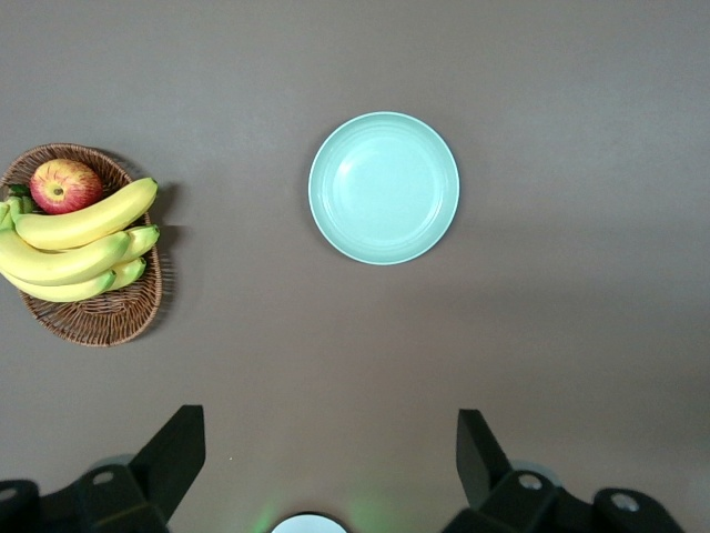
| width of the plate at (383,182) (cm) | 19.8 |
| range to the plate at (383,182) (cm) | 58.8 |
| the plate at (383,182) to the basket at (109,319) dist (cm) | 44.3 |
